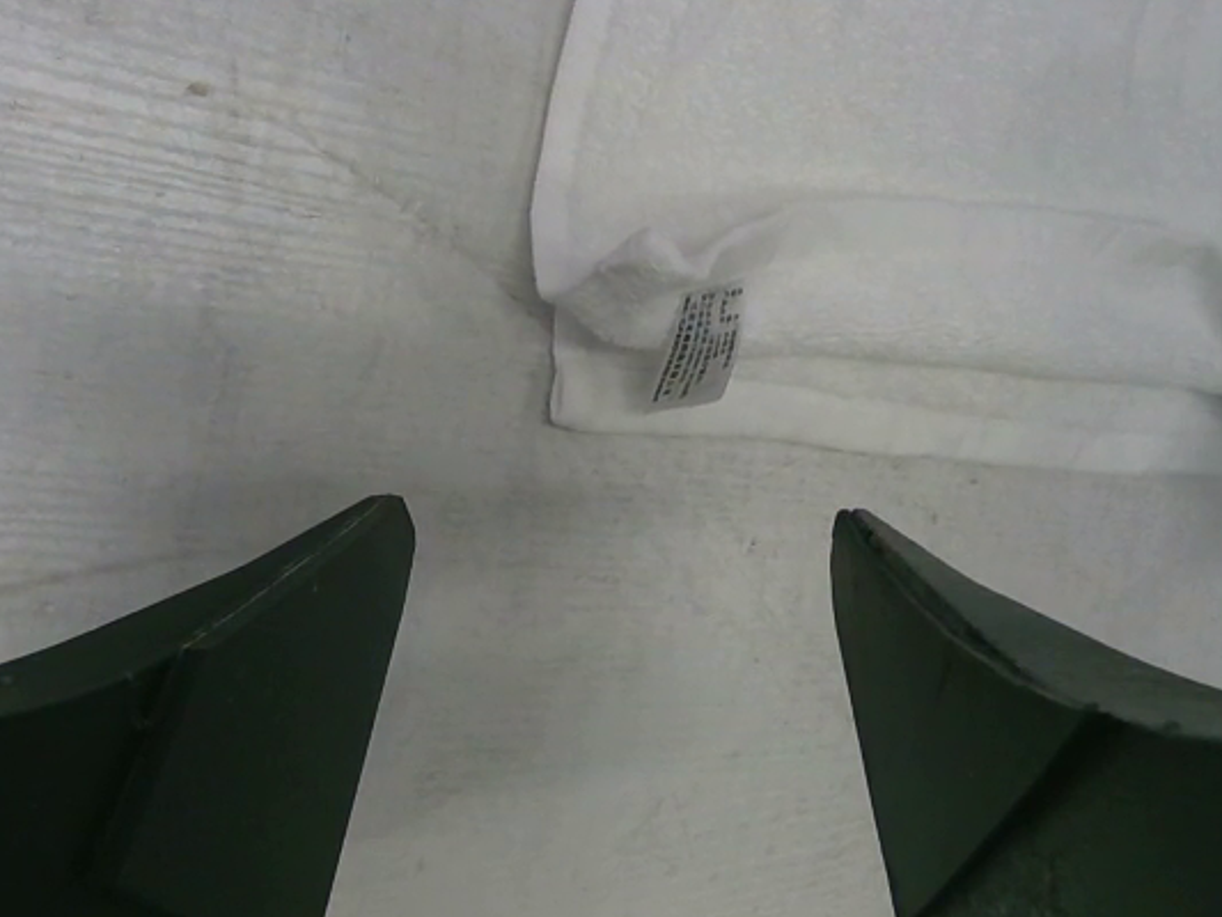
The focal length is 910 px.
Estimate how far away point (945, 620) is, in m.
0.095
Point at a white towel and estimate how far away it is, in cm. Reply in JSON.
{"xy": [1021, 136], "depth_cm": 28.0}
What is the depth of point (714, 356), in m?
0.218
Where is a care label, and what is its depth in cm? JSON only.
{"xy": [693, 374], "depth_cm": 21.8}
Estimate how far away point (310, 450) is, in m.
0.193
